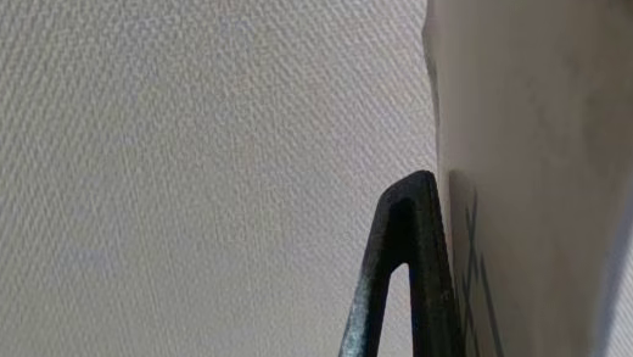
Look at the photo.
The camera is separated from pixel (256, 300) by 19.0 cm.
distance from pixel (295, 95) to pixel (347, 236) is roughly 4.0 cm
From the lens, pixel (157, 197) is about 16.8 cm away.
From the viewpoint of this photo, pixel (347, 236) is 18.8 cm away.
